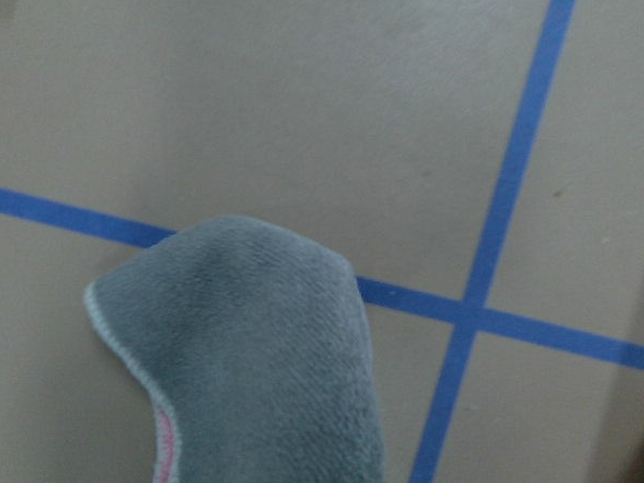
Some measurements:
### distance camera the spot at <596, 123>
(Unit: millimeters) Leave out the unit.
203

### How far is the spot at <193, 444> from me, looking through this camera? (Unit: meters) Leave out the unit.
0.19

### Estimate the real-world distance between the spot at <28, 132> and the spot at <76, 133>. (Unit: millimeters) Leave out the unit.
19

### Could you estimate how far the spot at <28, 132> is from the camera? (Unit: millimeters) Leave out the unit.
199

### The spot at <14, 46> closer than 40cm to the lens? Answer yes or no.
Yes

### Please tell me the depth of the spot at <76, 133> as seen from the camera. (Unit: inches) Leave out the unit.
8

